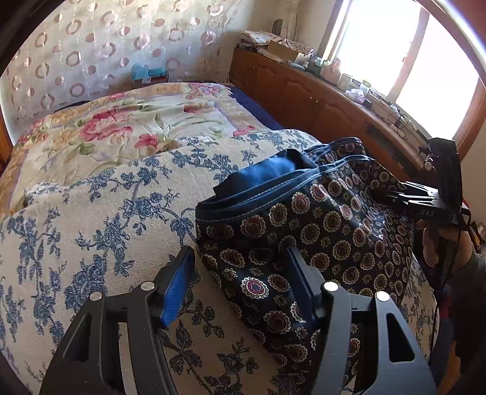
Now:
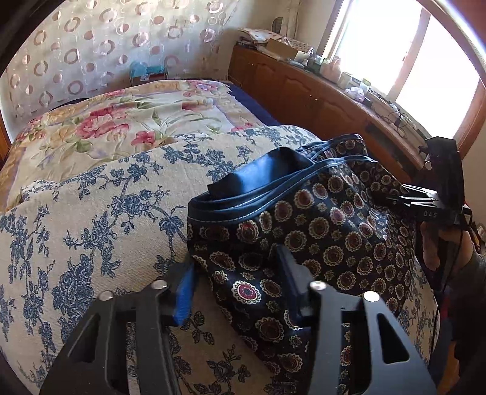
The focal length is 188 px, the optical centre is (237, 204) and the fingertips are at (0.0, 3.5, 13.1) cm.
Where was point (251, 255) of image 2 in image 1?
[259, 250]
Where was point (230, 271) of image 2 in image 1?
[239, 268]
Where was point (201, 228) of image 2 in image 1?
[207, 227]
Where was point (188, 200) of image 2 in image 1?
[196, 202]
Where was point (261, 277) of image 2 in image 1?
[269, 272]
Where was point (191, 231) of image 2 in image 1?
[199, 231]
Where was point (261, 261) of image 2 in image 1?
[271, 255]
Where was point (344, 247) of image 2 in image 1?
[352, 242]
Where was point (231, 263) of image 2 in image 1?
[241, 259]
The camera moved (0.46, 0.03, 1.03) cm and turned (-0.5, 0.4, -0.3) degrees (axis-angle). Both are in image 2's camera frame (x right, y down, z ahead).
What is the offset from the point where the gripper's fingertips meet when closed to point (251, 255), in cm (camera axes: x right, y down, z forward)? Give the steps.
Match in image 1: (259, 250)
Lens distortion: small
Without the rotation = (259, 250) rotated by (0.5, -0.4, 0.3) degrees = (257, 248)
Parallax in y = 248 - 255 = -7 px, too small to triangulate
Depth by eye ≈ 12.3 cm
Right of the camera = (x - centre x) × depth / focal length = (251 - 237) × 12.3 / 188 = 0.9 cm
Down from the camera = (y - centre y) × depth / focal length = (255 - 204) × 12.3 / 188 = 3.3 cm
Offset = (right, down, depth) - fingertips = (0.9, 3.3, 12.3) - (0.0, 3.5, 13.1) = (0.9, -0.2, -0.8) cm
Between the fingers? yes
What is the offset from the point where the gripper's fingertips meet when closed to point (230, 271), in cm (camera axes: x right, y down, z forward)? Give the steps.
Match in image 1: (239, 268)
Lens distortion: small
Without the rotation = (239, 268) rotated by (0.5, -0.4, 0.3) degrees = (237, 266)
Parallax in x = 237 - 230 = 7 px, too small to triangulate
Depth by eye ≈ 11.1 cm
Right of the camera ≈ -0.4 cm
Down from the camera ≈ 4.2 cm
Offset = (right, down, depth) - fingertips = (-0.4, 4.2, 11.1) - (0.0, 3.5, 13.1) = (-0.4, 0.7, -2.0) cm
Between the fingers? yes
